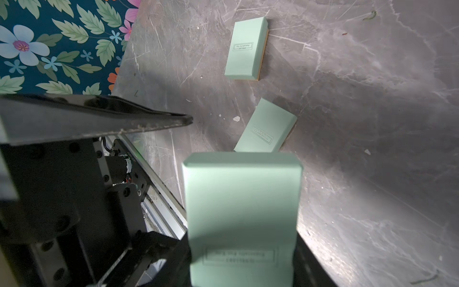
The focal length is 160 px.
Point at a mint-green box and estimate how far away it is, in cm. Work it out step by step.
Location: (249, 38)
Edges: (230, 44), (264, 51)
Size in the image = sqrt((264 - 230)^2 + (51 - 44)^2) = 35 px
Real size ≈ 5.3 cm
Distance = focal length * real size / size in the image = 160 * 5.3 / 35 = 24.2 cm
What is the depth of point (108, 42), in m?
0.52
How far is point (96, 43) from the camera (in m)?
0.50
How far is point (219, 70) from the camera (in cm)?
29.7
